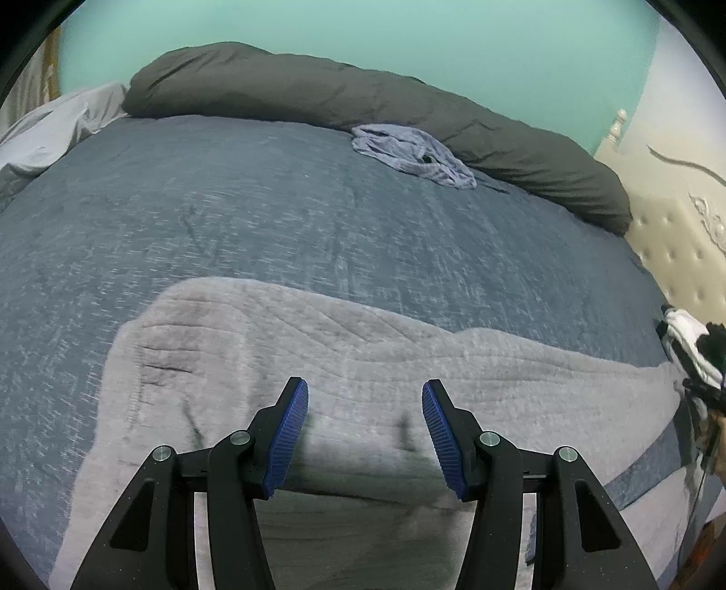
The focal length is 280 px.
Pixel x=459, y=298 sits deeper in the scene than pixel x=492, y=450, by 25 centimetres.
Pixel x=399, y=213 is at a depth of 40 centimetres.
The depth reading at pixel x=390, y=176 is 48 centimetres.
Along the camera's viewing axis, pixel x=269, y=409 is 9 centimetres out.
